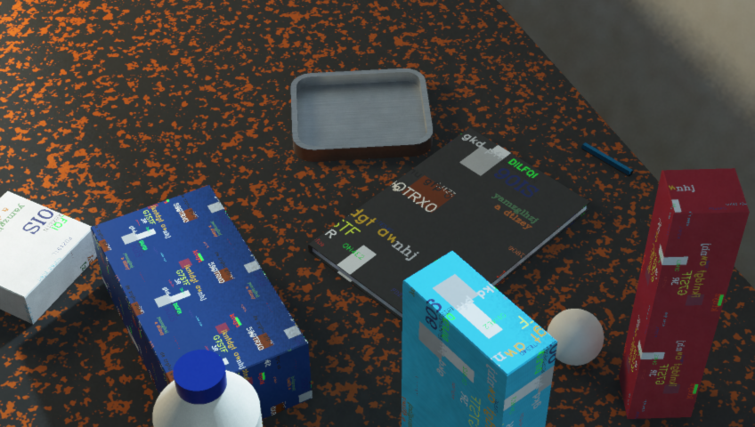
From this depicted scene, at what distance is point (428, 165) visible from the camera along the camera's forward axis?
3.388 feet

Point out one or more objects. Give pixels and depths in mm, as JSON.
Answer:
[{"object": "tray", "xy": [361, 115], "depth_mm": 1087}]

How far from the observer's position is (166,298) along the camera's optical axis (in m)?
0.866

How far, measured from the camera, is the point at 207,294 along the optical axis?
0.869m

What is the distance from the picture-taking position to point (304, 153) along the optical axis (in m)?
1.047

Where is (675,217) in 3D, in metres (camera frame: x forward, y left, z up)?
(0.727, -0.170, -0.002)

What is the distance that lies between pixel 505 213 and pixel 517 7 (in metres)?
0.772

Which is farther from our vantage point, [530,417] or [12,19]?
[12,19]

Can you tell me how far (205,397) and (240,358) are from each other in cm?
10.2

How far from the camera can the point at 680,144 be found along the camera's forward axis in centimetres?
143.6

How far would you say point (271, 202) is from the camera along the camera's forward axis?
3.340ft

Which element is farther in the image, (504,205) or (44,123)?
(44,123)

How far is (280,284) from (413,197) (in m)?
0.131

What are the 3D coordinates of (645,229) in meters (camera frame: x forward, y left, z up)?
(0.994, -0.209, -0.012)

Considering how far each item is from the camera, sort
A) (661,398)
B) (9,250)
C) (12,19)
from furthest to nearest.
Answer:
(12,19) > (9,250) > (661,398)

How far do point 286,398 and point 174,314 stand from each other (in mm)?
95

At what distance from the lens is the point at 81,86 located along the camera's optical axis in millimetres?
1121

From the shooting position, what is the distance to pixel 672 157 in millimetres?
1461
